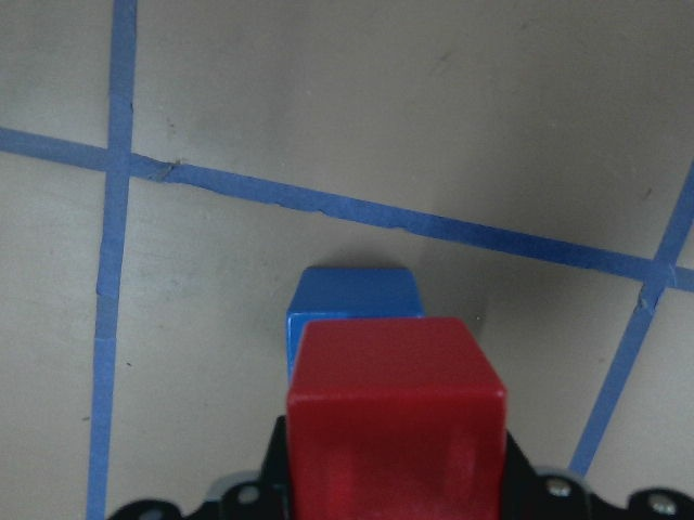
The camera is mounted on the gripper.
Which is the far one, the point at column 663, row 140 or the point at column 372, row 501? point at column 663, row 140
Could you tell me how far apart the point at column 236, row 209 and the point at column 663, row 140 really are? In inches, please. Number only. 7.0
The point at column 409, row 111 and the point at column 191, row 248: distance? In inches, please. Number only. 4.4
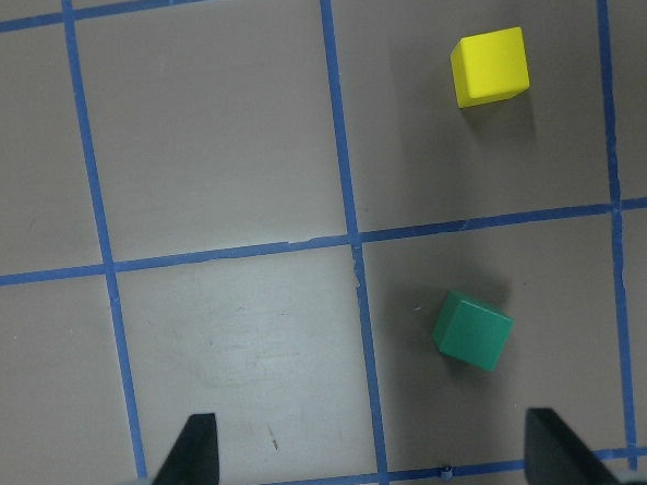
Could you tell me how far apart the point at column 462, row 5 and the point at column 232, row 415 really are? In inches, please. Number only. 17.4
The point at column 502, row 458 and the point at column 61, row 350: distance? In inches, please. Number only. 17.5
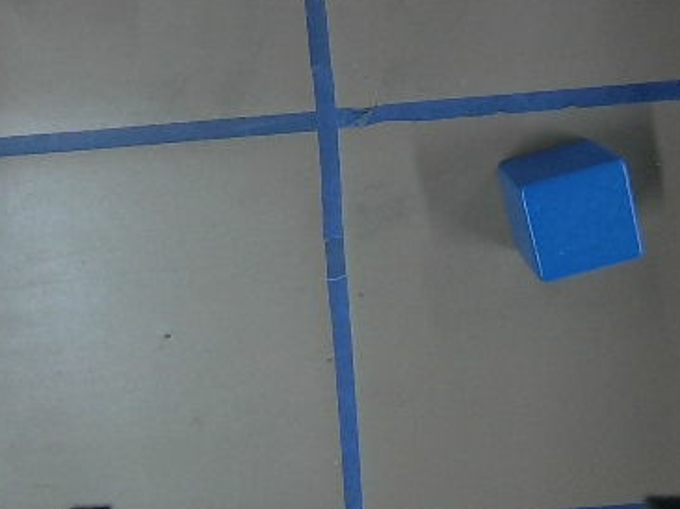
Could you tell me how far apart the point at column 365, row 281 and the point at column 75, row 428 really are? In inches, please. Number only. 7.1
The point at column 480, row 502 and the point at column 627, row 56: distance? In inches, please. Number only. 10.2
